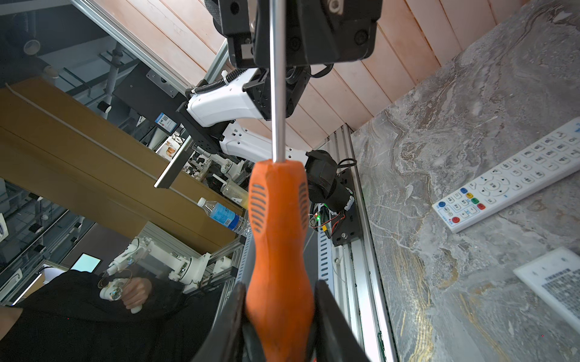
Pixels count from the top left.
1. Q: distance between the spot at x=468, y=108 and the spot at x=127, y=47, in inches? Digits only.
35
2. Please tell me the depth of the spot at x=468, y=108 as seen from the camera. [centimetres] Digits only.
38
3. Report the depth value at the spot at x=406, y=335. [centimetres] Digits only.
27
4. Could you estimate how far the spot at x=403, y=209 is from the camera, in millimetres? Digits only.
372
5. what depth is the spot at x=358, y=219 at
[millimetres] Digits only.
431
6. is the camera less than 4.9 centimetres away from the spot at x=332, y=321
No.
